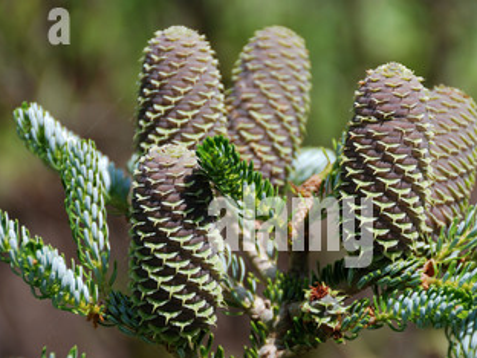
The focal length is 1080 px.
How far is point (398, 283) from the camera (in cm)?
33.6
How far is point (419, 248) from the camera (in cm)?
34.1
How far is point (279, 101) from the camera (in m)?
0.370
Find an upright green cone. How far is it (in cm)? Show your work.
Pixel: (173, 247)
Opposite edges: (165, 146), (179, 338)
Size in pixels = √((179 - 165)² + (338 - 146)²) = 193 px
True size ≈ 5.8 cm
Distance = focal length × true size / size in pixels = 1080 × 5.8 / 193 = 32.5 cm
